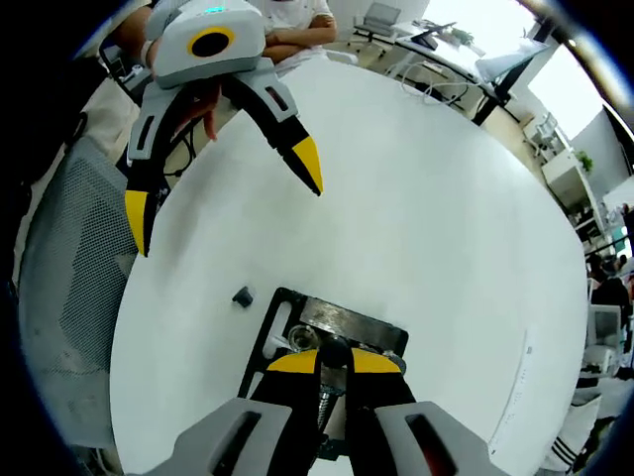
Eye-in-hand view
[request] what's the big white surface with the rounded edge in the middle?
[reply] a white tabletop
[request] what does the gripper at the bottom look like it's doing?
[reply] handling parts in a black tray
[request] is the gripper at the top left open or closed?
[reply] it's open, with its two fingers spread wide apart.
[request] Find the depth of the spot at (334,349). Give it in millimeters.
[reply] 122
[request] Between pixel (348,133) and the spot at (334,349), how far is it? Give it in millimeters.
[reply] 273
